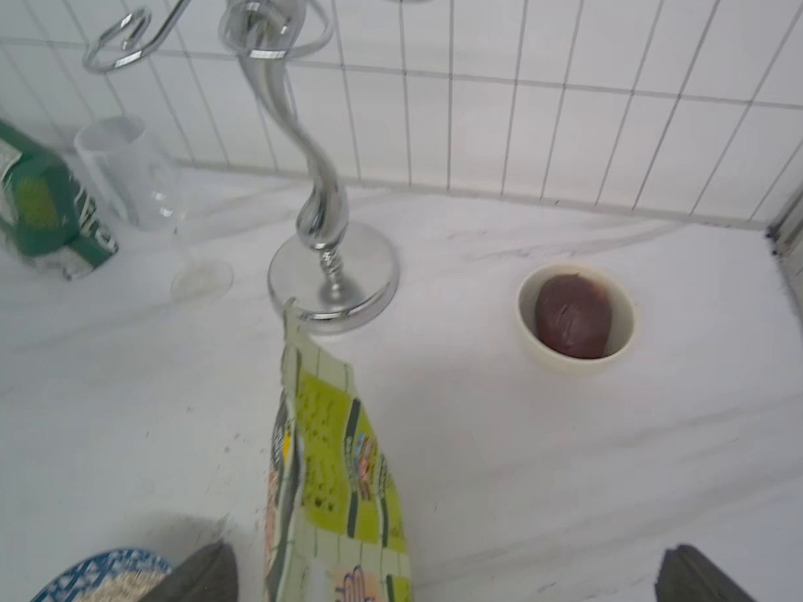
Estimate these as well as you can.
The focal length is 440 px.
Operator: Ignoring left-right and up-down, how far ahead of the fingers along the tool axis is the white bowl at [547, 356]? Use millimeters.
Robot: 281 mm
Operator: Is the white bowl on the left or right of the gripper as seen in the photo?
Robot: right
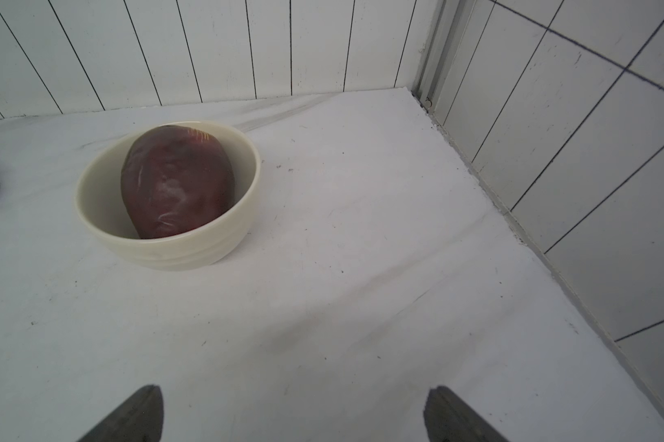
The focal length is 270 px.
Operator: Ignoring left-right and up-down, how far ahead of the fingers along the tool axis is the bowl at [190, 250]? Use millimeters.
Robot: 74 mm
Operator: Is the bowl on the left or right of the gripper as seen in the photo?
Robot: left
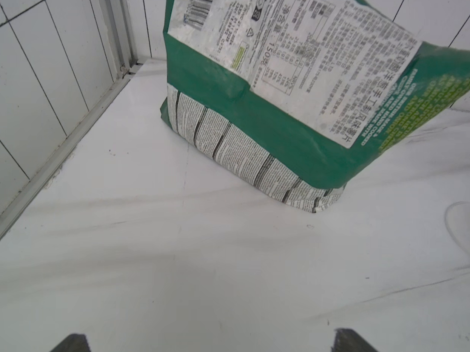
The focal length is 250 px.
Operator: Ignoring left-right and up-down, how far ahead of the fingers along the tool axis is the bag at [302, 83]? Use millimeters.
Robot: 137 mm
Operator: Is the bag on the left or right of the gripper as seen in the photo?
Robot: right
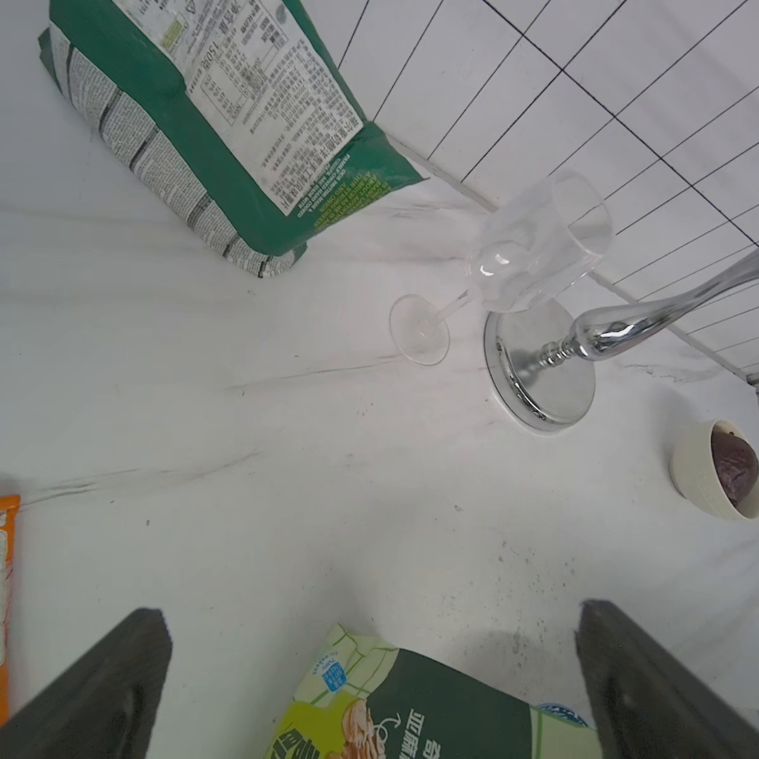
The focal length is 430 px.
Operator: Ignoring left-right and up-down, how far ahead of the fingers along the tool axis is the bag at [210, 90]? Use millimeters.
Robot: 236 mm
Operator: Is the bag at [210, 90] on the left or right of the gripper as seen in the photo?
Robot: left
